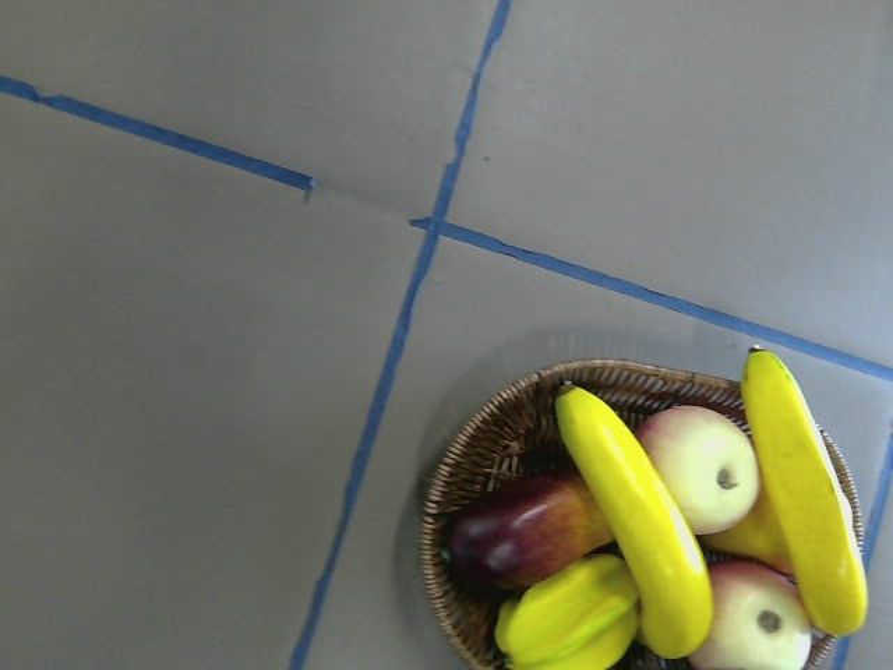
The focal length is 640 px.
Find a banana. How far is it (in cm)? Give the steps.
Pixel: (652, 533)
Edge pixels: (610, 526), (673, 501)
Apparent size = √((673 - 610)² + (526 - 501)²) = 68 px
Real size ≈ 4.0 cm
Depth = focal length × real size / apparent size = 640 × 4.0 / 68 = 37.6 cm
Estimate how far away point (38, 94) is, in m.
0.41
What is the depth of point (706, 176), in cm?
48.7
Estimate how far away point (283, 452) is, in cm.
42.9
